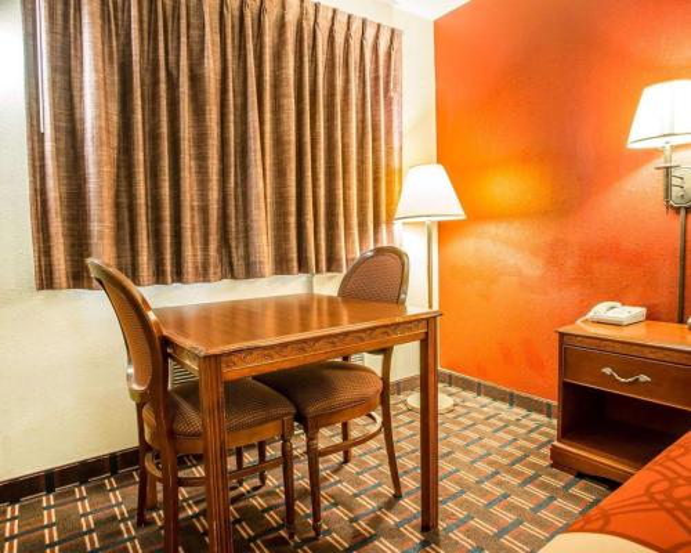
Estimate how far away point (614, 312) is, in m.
2.114
